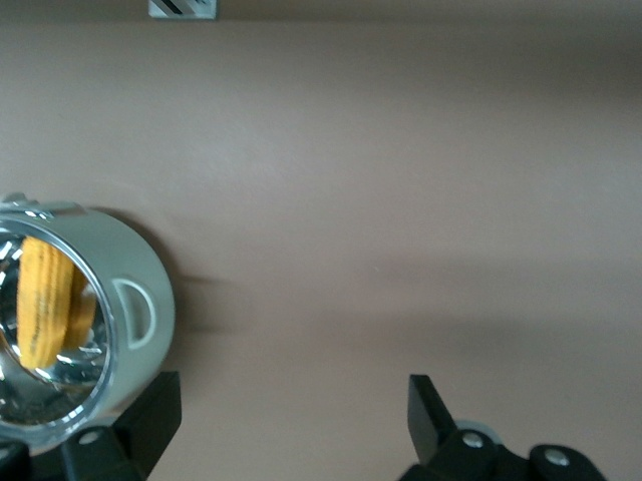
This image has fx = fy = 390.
### How far from the camera would you say the pot at (135, 266) is?
16.7 inches.

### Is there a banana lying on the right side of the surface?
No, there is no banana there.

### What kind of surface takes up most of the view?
It is a plain, smooth, greyish-beige surface.

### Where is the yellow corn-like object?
inside the pot

